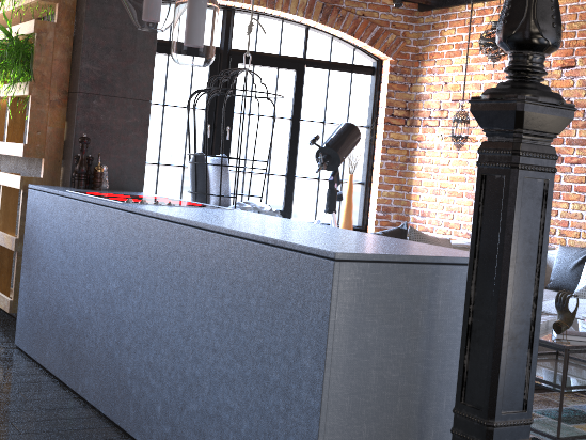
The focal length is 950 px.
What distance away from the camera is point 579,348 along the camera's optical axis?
3.95m

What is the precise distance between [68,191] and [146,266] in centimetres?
117

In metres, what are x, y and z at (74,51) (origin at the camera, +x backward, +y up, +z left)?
(-5.15, 0.90, 1.17)

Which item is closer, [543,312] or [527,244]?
[527,244]

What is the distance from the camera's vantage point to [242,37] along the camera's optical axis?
4566 centimetres

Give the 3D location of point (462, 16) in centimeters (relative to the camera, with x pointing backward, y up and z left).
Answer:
(-794, 173, -144)

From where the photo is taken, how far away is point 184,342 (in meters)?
3.20

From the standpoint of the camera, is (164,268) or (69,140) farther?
(69,140)

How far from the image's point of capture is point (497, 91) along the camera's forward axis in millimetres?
2291

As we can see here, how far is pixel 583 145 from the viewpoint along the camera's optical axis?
6690 millimetres

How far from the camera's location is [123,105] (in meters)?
5.18

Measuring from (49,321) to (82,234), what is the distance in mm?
576

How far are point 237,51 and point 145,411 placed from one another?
17.8ft

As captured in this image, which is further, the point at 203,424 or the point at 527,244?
the point at 203,424

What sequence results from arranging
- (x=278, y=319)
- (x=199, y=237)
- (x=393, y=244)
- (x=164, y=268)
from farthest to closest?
(x=164, y=268), (x=199, y=237), (x=393, y=244), (x=278, y=319)

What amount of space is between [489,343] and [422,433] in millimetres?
434

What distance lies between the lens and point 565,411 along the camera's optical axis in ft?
14.7

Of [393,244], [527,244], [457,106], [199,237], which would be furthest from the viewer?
[457,106]

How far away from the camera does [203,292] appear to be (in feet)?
10.1

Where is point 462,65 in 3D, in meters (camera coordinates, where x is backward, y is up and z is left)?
(-7.91, 1.31, -1.44)

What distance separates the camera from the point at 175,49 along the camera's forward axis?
13.8 ft

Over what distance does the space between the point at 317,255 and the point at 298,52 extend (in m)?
44.1

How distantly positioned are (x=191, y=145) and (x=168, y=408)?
42.9 metres
